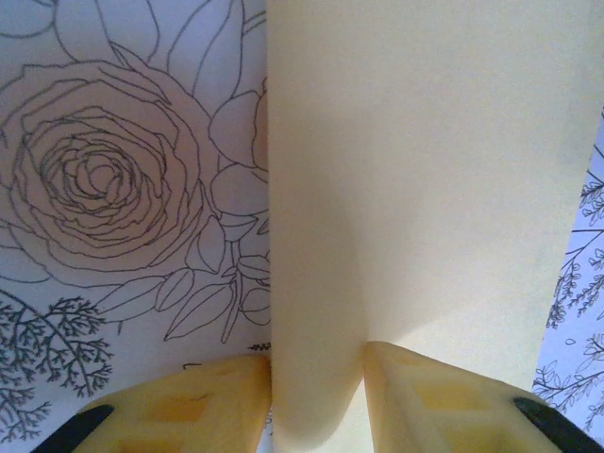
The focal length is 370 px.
Q1. How much distance separates the camera from the spot at 543,374? A rough figure will do.
A1. approximately 132 mm

Q2. how far is the spot at 27,60 from the spot at 543,374 in real life
A rough figure will do.
A2. approximately 170 mm

Q3. please estimate depth for the spot at 27,60
A rough figure will do.
A3. approximately 57 mm

Q4. Which of the spot at 67,196 and the spot at 590,273 is the camera farther from?
A4. the spot at 590,273

Q5. From the camera's point of view, which is nearer: the spot at 195,77 or the spot at 360,428?
A5. the spot at 195,77

Q6. how far away is the spot at 489,105 from the camera in this shot
A rough figure will do.
A6. approximately 88 mm

Q7. If you stretched a string from the spot at 590,273 straight to the spot at 67,196, how long would it be? A rough figure will do.
A7. approximately 152 mm

